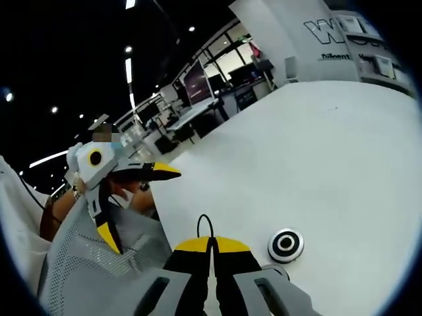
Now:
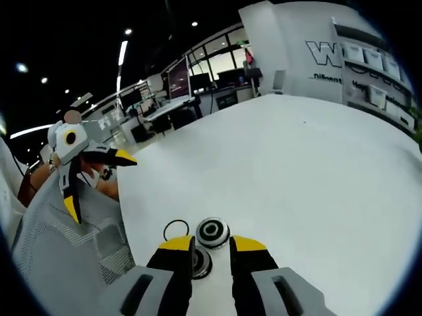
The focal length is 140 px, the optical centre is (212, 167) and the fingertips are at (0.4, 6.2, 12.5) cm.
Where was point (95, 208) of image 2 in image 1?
[135, 231]
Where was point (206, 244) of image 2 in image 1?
[280, 260]
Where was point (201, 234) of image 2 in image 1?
[274, 248]
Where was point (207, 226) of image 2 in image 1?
[281, 238]
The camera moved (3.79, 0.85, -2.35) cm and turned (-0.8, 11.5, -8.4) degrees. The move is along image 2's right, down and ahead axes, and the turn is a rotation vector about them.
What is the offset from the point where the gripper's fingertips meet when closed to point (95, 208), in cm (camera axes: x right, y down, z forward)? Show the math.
Match in image 1: (135, 231)
Lens distortion: too large to triangulate
Depth: about 20.7 cm
Right of the camera: about -24.5 cm
Down from the camera: about 8.6 cm
Offset = (right, down, depth) - fingertips = (-24.5, 8.6, 20.7) - (0.4, 6.2, 12.5) = (-24.9, 2.4, 8.2) cm
Between the fingers? no
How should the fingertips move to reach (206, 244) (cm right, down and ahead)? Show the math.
Match in image 1: (280, 260)
Lens distortion: too large to triangulate
Depth: about 14.9 cm
Right of the camera: about -0.8 cm
Down from the camera: about 9.3 cm
Offset = (right, down, depth) - fingertips = (-0.8, 9.3, 14.9) - (0.4, 6.2, 12.5) = (-1.2, 3.1, 2.4) cm
Between the fingers? no
